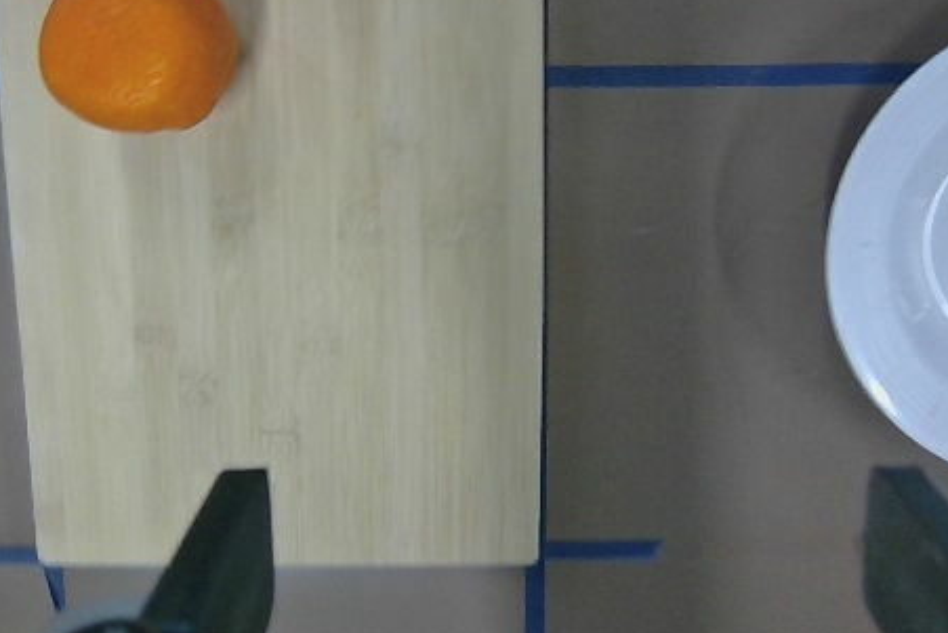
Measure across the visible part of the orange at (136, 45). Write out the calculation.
Real size ~ 7.3 cm
Edge pixels: (47, 16), (233, 78)
Size in the image = sqrt((233 - 47)**2 + (78 - 16)**2) = 196 px
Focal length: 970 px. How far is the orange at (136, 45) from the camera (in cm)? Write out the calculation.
Depth = focal length * real size / size in the image = 970 * 7.3 / 196 = 36.1 cm
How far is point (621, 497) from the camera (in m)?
0.49
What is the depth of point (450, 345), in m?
0.46
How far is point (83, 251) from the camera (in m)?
0.45
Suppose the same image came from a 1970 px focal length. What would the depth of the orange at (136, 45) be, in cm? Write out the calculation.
Depth = focal length * real size / size in the image = 1970 * 7.3 / 196 = 73.4 cm
